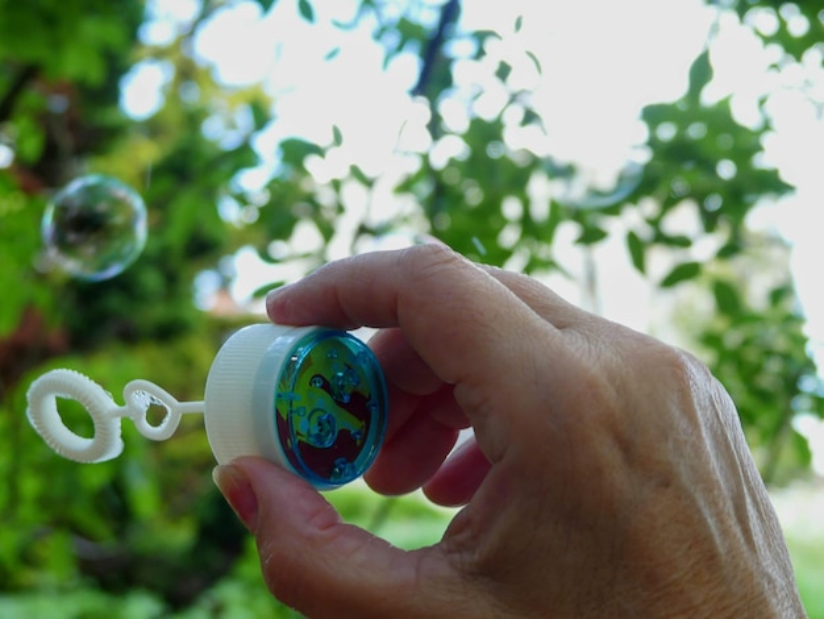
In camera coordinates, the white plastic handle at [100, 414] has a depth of 32.6 centimetres.
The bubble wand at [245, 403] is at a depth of 30.9 centimetres.
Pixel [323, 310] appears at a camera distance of 33.2 centimetres.
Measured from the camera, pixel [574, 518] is 28.3 centimetres away.
